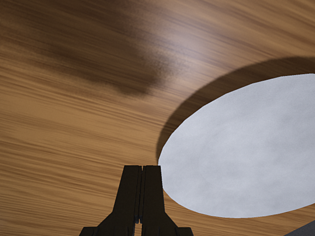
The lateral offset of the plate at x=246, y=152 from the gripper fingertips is 0.110 meters right.
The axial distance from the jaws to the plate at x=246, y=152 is 0.062 meters.
